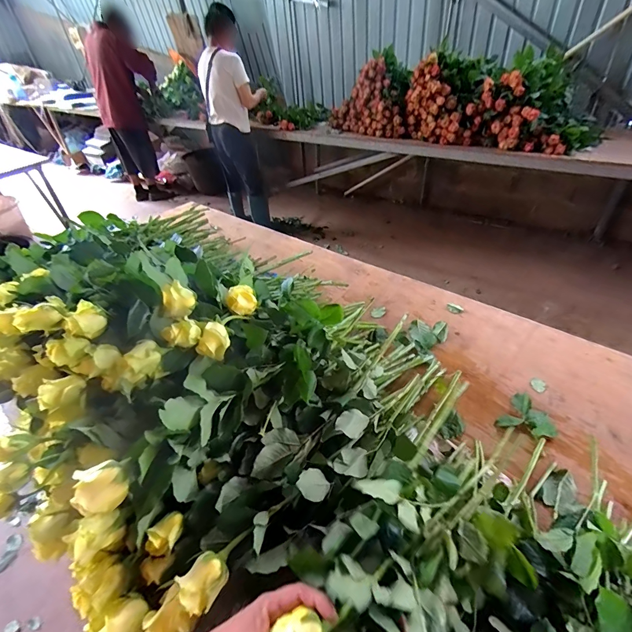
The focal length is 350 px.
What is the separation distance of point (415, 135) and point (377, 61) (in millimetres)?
480

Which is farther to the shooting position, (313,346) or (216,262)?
(216,262)

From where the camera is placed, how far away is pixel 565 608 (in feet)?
1.206

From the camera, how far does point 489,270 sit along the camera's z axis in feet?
8.104

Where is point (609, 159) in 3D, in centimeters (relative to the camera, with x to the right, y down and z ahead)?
(135.1, -72.0, 161.9)

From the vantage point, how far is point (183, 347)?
19.64 inches

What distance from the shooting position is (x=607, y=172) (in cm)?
164.5

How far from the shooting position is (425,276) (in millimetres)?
2543

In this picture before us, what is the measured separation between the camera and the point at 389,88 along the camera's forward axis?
2.034 m

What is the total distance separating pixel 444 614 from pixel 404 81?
7.925 ft

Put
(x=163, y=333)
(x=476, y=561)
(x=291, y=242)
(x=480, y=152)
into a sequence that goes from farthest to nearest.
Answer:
(x=480, y=152) → (x=291, y=242) → (x=163, y=333) → (x=476, y=561)

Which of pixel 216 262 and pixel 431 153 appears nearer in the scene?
pixel 216 262

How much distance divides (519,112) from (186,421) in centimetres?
206.5

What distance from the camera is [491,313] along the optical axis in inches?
34.07

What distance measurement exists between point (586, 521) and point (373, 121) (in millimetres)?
2195

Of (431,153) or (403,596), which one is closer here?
(403,596)

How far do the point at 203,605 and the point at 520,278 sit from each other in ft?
8.094

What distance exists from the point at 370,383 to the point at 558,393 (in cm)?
39.1

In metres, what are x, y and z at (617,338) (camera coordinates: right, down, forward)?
(1.545, 0.114, 1.802)

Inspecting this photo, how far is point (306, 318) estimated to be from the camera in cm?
57.4

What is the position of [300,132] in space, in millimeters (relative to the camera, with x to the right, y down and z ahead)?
(-104, -1246, 2394)

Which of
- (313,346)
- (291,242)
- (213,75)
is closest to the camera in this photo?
(313,346)

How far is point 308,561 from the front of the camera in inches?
13.61
